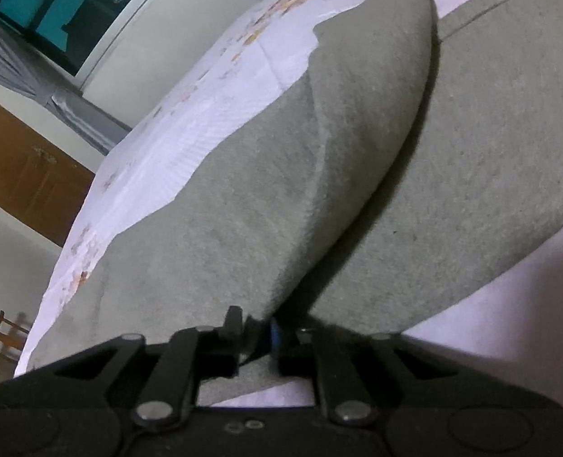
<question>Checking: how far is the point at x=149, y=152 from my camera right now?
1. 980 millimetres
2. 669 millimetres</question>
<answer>2.</answer>
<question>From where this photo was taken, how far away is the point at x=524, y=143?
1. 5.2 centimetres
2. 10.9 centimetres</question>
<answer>2.</answer>
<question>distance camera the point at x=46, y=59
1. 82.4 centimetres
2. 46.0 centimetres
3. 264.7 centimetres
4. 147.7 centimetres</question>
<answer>4.</answer>
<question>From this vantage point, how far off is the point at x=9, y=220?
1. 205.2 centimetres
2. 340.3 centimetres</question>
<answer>1.</answer>
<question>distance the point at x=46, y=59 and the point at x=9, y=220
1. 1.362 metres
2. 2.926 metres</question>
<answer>1.</answer>
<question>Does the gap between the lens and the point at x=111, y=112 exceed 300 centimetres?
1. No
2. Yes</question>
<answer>1.</answer>
